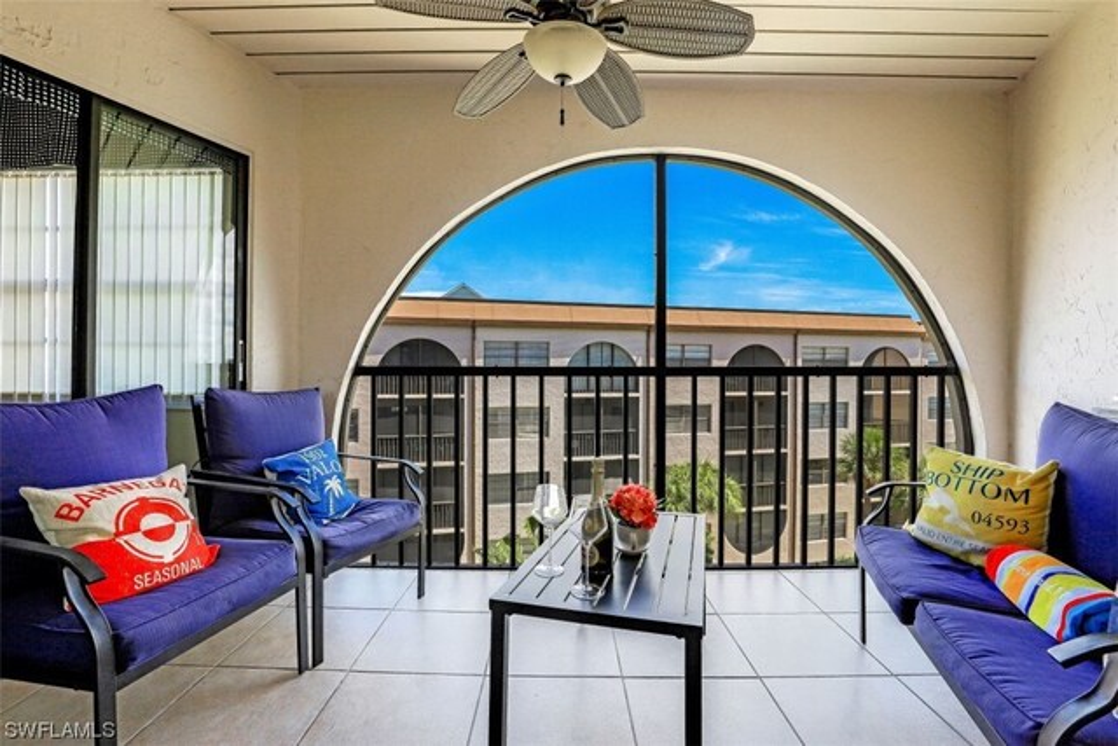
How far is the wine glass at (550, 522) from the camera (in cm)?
190.2
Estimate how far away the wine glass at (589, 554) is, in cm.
168.8
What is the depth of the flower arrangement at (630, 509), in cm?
188.1
